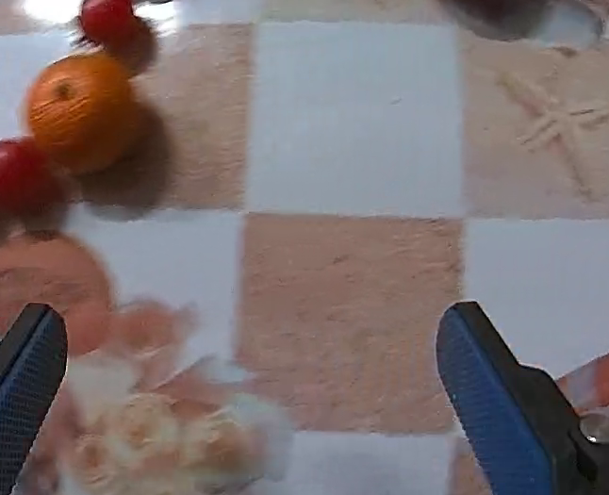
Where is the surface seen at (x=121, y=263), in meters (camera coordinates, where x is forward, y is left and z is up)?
(0.175, 0.057, -0.006)

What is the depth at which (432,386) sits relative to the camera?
0.539 feet

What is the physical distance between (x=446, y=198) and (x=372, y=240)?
2.6 cm

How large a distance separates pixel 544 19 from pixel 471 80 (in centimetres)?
3.8

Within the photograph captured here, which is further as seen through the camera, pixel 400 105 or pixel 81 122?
pixel 400 105

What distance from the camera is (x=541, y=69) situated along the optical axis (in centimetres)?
17.4

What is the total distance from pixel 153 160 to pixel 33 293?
60 millimetres

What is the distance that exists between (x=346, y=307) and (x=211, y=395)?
47mm

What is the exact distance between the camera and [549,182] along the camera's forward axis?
16.9cm

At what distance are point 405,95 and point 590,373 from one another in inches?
4.14

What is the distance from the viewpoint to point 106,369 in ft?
0.561

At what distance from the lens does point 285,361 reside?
0.552 ft

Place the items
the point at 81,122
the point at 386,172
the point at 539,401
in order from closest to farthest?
1. the point at 539,401
2. the point at 81,122
3. the point at 386,172

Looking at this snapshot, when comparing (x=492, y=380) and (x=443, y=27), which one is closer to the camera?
(x=492, y=380)

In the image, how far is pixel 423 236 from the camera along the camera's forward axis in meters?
0.170

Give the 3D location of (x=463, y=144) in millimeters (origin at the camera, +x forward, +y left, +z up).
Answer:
(173, -49, 31)

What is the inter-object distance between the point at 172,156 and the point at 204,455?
0.093 m

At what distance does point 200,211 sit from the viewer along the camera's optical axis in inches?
6.91

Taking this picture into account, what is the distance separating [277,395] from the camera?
0.167 meters

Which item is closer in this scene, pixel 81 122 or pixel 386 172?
pixel 81 122

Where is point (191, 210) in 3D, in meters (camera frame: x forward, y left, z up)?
(0.176, 0.034, 0.011)

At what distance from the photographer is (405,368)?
0.166 metres

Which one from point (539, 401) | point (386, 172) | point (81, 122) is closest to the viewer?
point (539, 401)
